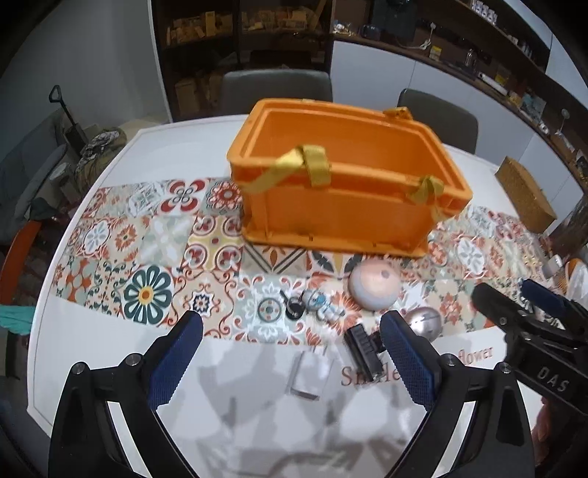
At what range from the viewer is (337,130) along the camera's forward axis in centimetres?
33.5

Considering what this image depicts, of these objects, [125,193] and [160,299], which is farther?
[125,193]

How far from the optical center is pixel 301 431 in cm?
19.9

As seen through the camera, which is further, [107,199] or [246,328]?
[107,199]

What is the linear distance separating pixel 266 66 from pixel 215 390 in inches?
53.61

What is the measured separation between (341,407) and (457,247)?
345 mm

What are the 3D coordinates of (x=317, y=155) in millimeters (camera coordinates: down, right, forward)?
(-90, 25, 200)

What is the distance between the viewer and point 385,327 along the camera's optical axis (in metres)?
0.105

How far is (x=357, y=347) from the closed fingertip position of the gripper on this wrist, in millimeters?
146

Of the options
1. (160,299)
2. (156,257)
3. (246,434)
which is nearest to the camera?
(246,434)

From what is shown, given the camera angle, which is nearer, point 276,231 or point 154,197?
point 276,231

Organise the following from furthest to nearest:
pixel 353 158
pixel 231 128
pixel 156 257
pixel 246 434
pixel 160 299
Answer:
pixel 231 128, pixel 353 158, pixel 156 257, pixel 160 299, pixel 246 434

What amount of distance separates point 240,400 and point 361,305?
19.2cm

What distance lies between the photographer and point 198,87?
0.948m

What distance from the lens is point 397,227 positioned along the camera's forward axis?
11.10 inches

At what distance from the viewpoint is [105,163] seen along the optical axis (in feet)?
2.847

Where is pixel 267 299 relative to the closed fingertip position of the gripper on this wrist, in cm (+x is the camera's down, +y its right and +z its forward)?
(2.8, -3.1, 15.7)

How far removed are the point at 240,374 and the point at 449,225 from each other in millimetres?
449

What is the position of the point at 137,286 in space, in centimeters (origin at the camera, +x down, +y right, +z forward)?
(5.6, -23.4, 28.3)

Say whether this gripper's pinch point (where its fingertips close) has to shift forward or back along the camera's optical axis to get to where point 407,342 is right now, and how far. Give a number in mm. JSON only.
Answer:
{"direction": "back", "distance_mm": 49}

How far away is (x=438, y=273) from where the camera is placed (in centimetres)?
31.5

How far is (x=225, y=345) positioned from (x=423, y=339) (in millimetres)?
234

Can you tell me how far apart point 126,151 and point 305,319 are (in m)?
0.671

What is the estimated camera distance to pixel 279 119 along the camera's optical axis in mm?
327

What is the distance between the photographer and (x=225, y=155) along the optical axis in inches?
17.95

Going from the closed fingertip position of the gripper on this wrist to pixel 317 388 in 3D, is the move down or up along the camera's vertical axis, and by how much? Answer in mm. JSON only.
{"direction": "down", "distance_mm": 114}

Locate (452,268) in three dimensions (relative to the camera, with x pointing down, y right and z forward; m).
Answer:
(0.032, 0.280, 0.320)
